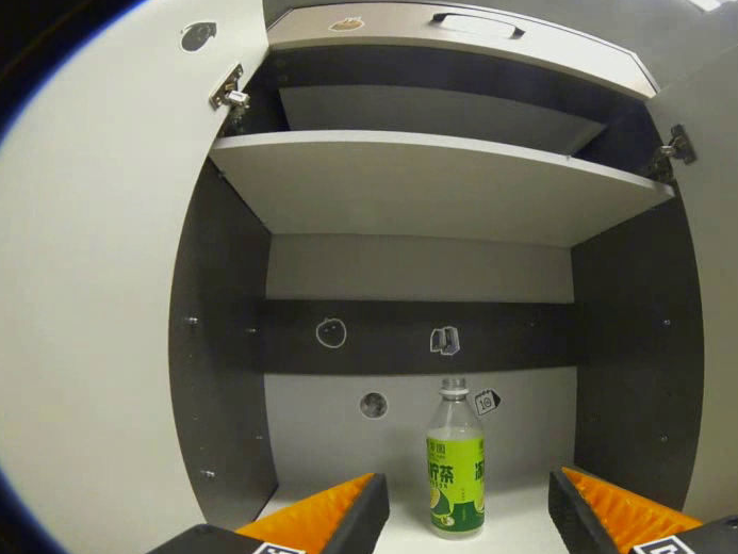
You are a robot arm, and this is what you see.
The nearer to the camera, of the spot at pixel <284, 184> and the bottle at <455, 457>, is the bottle at <455, 457>.
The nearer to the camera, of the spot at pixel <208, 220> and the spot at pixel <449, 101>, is the spot at pixel <208, 220>.
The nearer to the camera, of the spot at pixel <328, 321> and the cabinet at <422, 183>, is the cabinet at <422, 183>.
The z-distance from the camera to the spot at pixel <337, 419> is 46 cm.
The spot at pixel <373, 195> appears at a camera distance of 40 cm.
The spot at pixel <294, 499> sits 40 cm from the camera.
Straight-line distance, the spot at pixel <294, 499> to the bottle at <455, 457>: 29 cm.
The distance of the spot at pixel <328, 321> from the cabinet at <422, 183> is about 26 cm.
